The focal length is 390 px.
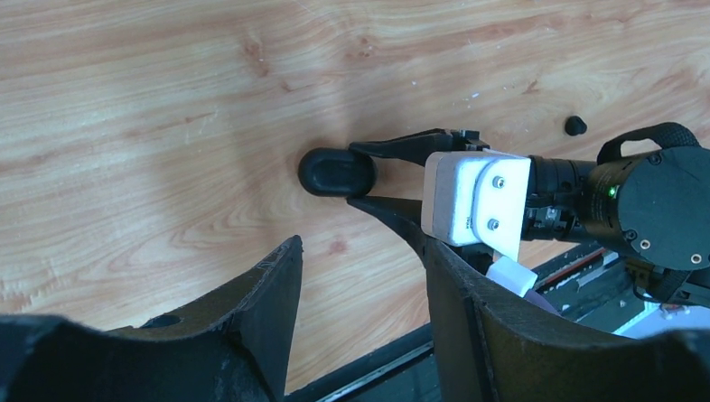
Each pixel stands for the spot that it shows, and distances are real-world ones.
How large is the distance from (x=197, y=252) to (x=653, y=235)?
0.948ft

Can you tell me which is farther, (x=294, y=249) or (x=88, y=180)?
(x=88, y=180)

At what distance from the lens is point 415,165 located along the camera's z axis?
365 millimetres

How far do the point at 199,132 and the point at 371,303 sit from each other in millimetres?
214

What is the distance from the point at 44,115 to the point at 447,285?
278 millimetres

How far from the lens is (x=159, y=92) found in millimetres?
275

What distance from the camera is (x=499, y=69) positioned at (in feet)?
1.26

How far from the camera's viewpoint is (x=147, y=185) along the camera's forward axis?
28.3 centimetres

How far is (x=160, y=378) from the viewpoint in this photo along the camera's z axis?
1.98 inches

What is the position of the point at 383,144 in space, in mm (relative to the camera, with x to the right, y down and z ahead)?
(22, -43, 293)

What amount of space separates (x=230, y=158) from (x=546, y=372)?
0.28 meters

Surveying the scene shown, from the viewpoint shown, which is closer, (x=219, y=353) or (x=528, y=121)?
(x=219, y=353)

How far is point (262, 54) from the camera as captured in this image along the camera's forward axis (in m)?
0.30

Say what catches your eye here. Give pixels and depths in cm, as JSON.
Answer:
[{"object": "black charging case", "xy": [336, 172], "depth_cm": 31.1}]

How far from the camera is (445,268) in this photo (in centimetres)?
11.2

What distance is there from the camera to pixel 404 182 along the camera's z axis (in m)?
0.36

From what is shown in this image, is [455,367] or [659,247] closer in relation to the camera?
[455,367]

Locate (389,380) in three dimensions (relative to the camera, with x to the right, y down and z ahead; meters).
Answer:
(0.036, 0.183, 0.396)
